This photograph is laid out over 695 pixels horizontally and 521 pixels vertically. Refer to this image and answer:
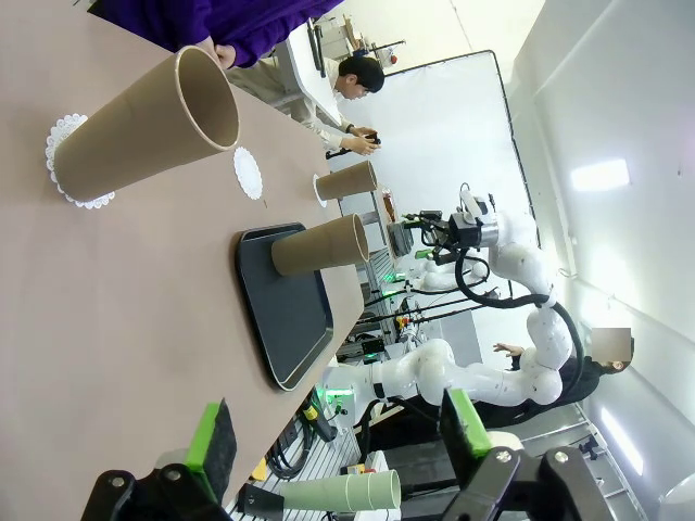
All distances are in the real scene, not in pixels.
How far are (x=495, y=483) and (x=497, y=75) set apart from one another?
12.446 feet

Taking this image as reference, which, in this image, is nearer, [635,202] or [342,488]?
[342,488]

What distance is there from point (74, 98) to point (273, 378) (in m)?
0.453

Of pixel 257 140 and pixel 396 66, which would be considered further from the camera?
pixel 396 66

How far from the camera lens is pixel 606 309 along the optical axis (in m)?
2.878

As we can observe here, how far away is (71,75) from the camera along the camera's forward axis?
0.944 ft

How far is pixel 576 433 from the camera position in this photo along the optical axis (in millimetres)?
3221

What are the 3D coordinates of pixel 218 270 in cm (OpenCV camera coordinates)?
(-16.3, 0.3, 50.8)

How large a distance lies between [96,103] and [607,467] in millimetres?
3899

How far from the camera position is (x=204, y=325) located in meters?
0.449

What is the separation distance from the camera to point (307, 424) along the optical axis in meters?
0.954

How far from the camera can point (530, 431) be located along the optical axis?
3426 millimetres

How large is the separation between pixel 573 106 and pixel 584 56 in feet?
1.688

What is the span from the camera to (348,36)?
3510 mm

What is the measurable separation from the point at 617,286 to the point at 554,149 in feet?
5.136

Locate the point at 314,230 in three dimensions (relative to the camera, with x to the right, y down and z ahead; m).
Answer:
(-0.044, -0.064, 0.650)

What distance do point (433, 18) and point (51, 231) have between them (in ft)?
14.494

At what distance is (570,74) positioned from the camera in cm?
277.1

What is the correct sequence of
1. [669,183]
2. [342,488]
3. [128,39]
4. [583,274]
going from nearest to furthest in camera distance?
[128,39], [342,488], [669,183], [583,274]

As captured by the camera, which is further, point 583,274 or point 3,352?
point 583,274

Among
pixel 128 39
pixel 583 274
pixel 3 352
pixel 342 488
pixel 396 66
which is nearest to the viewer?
pixel 3 352

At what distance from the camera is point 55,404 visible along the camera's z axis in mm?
227

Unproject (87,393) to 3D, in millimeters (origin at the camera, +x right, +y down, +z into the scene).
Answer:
(-204, 100, 261)
